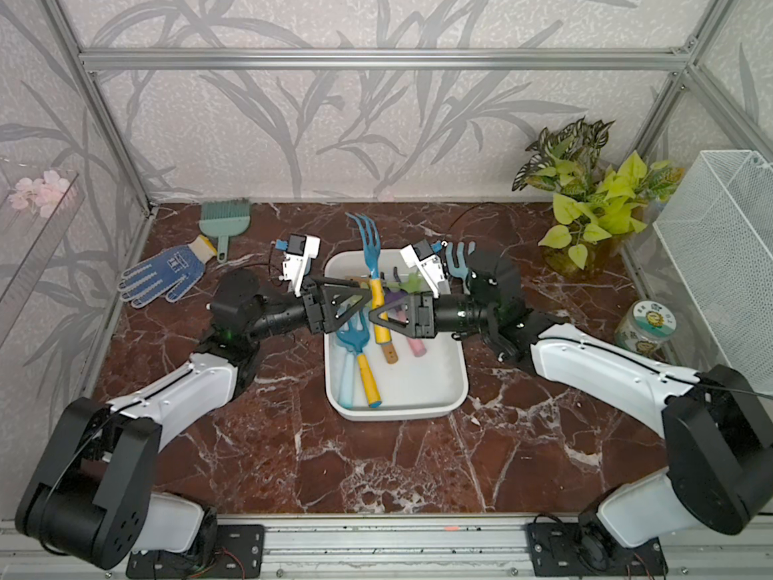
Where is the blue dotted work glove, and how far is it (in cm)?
(179, 267), 109.9 cm
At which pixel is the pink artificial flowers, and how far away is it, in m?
(50, 194), 0.769 m
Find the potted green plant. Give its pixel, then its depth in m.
(598, 203), 0.902 m
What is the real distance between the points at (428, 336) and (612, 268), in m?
0.611
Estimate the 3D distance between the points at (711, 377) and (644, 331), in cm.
48.4
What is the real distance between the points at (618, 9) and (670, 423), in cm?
78.5
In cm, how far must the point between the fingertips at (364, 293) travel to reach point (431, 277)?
10.6
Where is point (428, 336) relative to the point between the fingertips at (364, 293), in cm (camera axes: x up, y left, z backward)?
-5.3, -8.9, 6.8
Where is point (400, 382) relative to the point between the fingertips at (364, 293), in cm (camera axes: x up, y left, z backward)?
-18.5, -7.1, -16.6
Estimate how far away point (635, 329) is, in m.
0.922
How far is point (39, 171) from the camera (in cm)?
77.5
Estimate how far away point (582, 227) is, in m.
0.927
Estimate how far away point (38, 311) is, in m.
0.874
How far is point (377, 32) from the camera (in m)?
0.944
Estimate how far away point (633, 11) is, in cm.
91.4
